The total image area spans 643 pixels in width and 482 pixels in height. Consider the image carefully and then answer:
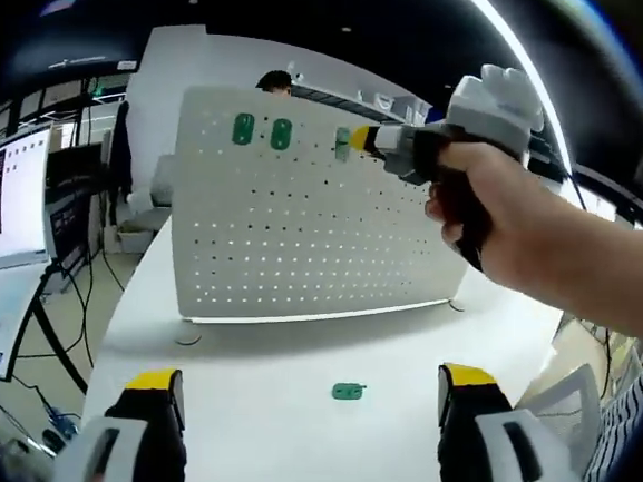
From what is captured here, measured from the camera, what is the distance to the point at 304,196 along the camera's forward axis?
34.4 cm

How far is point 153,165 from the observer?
2007mm

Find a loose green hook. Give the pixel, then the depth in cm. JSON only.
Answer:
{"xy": [347, 391], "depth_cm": 28.2}

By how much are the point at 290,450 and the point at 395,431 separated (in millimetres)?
144

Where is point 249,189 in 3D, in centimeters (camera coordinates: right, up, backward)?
(-9.9, 7.2, -30.9)

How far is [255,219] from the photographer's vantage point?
32.9cm

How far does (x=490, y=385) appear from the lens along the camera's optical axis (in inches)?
2.58

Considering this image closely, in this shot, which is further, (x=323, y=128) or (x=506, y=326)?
(x=506, y=326)

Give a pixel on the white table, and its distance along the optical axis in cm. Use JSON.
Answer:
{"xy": [252, 358], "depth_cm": 31.2}

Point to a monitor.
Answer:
(2, 199)

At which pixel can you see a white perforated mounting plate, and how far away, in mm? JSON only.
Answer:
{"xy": [298, 225], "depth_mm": 357}

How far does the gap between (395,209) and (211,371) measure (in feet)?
1.326

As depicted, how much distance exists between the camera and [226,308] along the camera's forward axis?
36.4 cm

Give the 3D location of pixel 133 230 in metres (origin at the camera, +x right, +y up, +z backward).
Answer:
(-1.872, 0.144, -1.800)

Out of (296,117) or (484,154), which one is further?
(296,117)

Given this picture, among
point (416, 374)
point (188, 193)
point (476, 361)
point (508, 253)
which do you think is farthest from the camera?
point (476, 361)

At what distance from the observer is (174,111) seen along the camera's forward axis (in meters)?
1.915

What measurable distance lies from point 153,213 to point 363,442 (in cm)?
220.5

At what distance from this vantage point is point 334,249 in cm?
39.9

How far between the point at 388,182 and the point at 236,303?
1.084ft

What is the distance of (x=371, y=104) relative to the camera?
250.5cm
